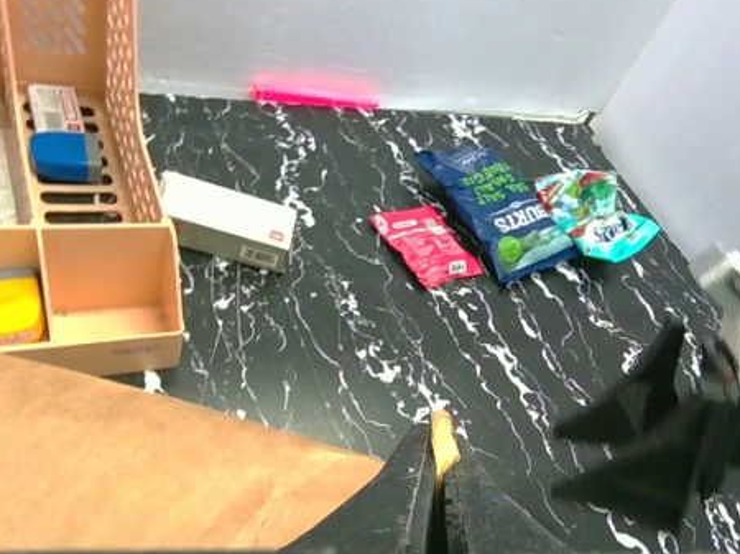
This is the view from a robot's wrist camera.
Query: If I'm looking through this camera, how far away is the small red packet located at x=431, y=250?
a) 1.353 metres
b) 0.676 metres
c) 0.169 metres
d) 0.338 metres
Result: b
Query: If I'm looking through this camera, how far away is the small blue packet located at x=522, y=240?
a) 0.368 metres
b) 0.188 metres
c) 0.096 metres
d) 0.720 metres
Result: d
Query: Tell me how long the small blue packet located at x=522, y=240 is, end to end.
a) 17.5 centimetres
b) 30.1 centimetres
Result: a
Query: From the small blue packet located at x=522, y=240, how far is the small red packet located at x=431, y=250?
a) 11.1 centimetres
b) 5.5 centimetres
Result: a
